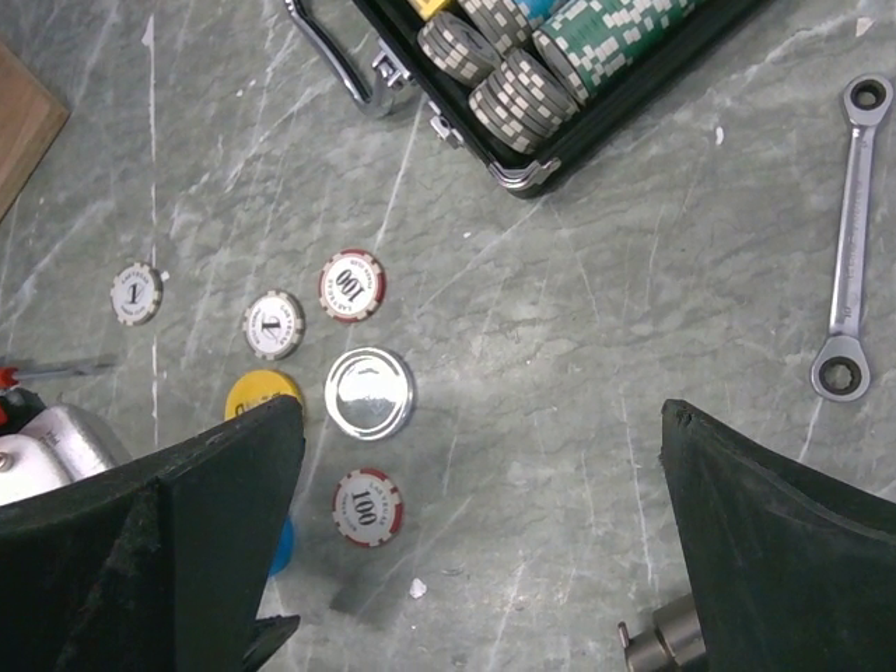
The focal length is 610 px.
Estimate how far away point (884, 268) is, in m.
0.25
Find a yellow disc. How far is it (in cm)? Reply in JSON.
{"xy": [245, 388], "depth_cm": 34.4}
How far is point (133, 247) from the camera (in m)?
0.39
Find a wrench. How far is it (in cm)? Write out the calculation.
Location: (839, 374)
Opposite edges: (838, 401), (865, 76)
Size in the image = √((865 − 838)² + (401 − 76)²) = 326 px
Actual size ≈ 13.9 cm
Depth = focal length × actual size / size in the image = 610 × 13.9 / 326 = 26.0 cm
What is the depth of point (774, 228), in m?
0.27
